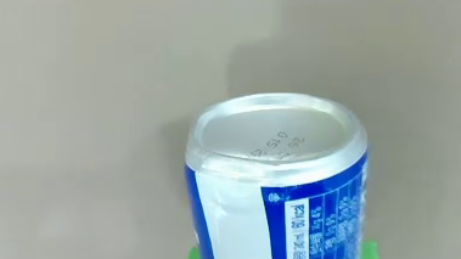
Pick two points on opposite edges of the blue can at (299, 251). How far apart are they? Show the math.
Real size ≈ 4.1 cm
Edges: (200, 251), (360, 251)
Size in pixels = 360 − 200 = 160 px
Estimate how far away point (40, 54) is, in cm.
13.6
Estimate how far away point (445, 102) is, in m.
0.133
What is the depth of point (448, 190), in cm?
14.8
